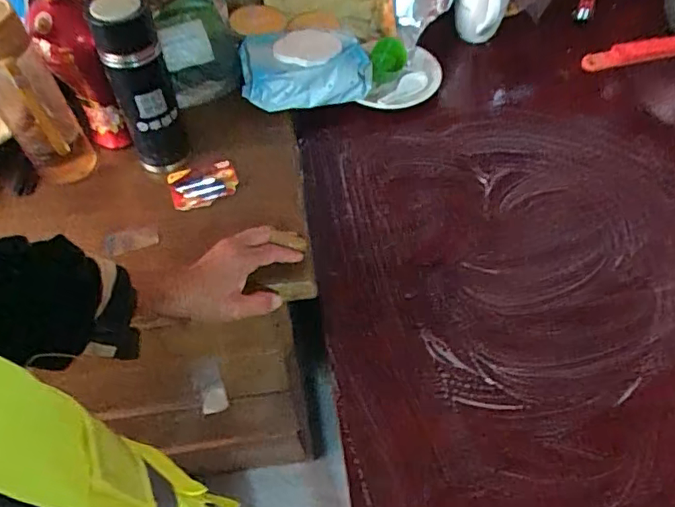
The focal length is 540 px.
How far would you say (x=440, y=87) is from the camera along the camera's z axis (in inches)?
32.55

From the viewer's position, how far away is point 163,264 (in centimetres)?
59.7

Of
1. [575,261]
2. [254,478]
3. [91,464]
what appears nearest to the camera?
[91,464]

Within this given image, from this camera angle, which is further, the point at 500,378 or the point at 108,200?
the point at 108,200

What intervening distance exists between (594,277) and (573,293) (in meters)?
0.035

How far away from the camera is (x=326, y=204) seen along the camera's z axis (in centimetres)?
73.8

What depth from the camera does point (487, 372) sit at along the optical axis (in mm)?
556

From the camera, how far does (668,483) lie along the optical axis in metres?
0.488

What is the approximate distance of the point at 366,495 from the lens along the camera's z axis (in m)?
0.482

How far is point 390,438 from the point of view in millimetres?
517

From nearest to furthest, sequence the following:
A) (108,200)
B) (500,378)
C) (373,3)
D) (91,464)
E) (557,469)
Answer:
(91,464) < (557,469) < (500,378) < (108,200) < (373,3)

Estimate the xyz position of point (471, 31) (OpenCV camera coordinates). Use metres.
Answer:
(0.219, -0.364, 0.880)

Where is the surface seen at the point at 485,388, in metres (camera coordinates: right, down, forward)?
(0.150, 0.137, 0.544)

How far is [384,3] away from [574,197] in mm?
408

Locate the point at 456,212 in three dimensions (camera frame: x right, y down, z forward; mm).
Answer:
(151, -52, 684)

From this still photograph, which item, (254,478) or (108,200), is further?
(254,478)

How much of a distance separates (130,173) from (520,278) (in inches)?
20.16

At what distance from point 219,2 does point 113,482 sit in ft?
2.193

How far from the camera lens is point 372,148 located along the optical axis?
0.767 meters

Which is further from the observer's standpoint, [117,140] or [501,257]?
[117,140]

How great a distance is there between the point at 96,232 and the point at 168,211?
3.67 inches

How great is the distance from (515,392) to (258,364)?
1.150 feet

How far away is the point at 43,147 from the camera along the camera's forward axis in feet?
2.061
